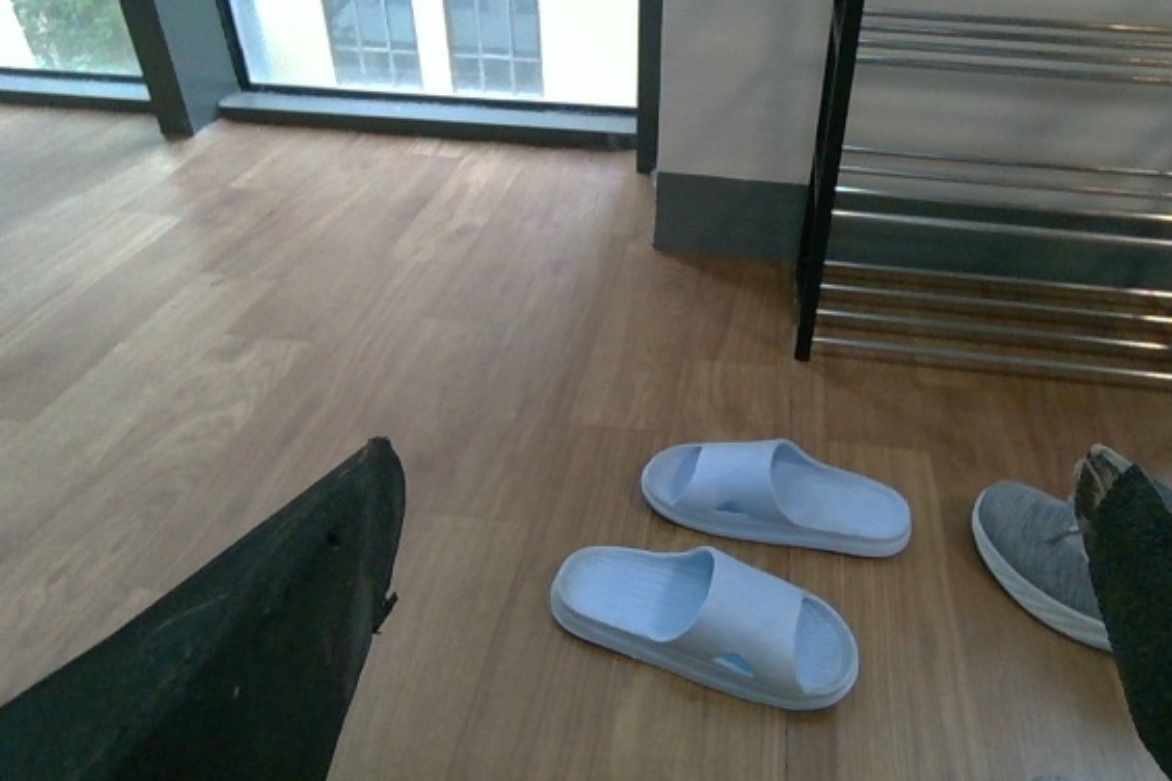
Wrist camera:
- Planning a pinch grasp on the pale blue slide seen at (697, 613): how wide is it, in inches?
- about 3.5 inches
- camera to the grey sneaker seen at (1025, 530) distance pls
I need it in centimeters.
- about 68.0 centimeters
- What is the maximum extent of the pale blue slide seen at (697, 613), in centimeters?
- about 22.5 centimeters
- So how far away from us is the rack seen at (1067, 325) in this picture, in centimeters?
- about 94.7 centimeters
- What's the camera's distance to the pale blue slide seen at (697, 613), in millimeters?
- about 593 millimeters
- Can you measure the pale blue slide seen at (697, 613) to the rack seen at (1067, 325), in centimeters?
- about 59.8 centimeters
